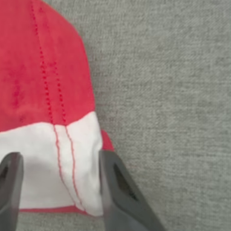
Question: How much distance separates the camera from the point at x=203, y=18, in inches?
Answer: 5.3 in.

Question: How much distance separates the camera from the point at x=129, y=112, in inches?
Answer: 5.0 in.

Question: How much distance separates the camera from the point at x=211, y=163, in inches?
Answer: 4.6 in.

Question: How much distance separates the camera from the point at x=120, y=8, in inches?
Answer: 5.7 in.

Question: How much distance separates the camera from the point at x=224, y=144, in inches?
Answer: 4.6 in.

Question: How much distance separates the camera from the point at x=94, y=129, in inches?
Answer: 4.5 in.

